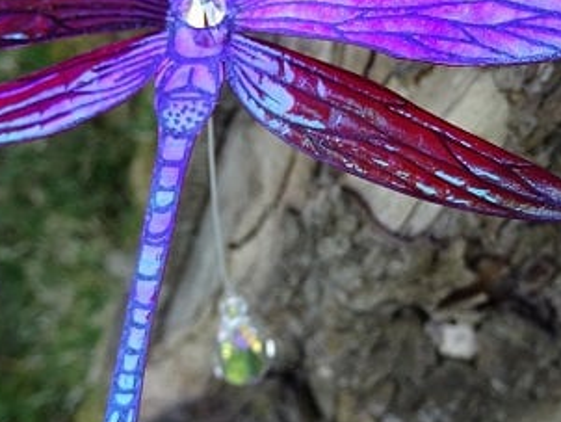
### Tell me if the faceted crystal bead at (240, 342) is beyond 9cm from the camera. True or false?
True

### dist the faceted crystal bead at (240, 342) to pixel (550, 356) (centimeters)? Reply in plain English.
Best guess: 4.9cm.

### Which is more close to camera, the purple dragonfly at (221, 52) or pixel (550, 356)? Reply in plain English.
The purple dragonfly at (221, 52) is closer to the camera.

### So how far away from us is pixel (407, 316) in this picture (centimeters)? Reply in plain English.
Roughly 21.8cm.

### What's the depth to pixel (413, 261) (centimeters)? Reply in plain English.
I'd say 20.3cm.

